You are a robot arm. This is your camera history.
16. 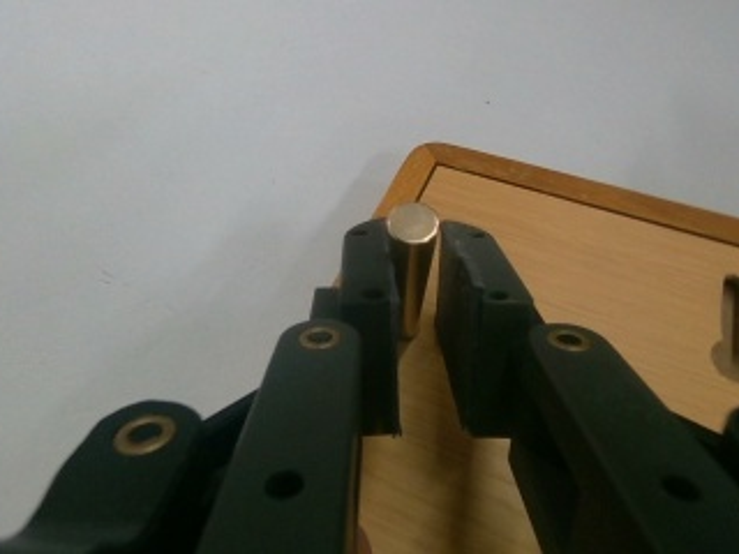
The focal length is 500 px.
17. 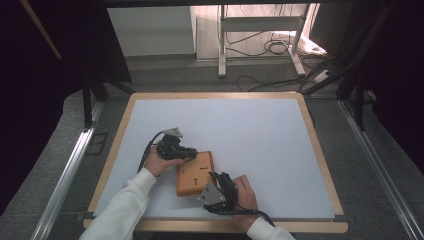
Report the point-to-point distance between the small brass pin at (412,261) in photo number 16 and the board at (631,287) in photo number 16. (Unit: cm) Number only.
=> 5.8
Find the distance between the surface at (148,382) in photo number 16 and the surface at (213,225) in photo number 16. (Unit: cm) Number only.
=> 4.5
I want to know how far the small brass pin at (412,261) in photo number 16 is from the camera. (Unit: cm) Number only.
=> 9.4
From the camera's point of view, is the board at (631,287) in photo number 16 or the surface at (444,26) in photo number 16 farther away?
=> surface at (444,26) in photo number 16
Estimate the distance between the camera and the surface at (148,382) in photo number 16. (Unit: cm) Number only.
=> 11.5
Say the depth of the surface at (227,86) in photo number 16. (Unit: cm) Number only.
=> 16.1
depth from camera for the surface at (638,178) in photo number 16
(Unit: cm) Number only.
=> 19.3
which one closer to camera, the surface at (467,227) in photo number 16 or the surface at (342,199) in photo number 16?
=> surface at (467,227) in photo number 16
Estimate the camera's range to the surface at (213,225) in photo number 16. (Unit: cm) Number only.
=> 13.7
